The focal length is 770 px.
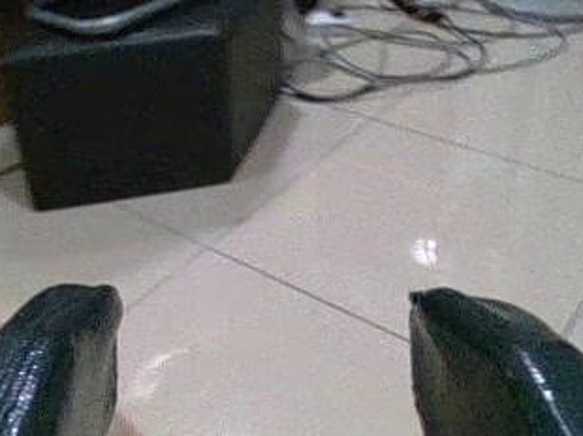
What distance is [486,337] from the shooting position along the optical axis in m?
0.083

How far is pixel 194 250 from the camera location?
4.182ft

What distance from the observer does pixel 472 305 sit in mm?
99

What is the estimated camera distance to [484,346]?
0.082m

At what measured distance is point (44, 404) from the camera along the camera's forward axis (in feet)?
0.217
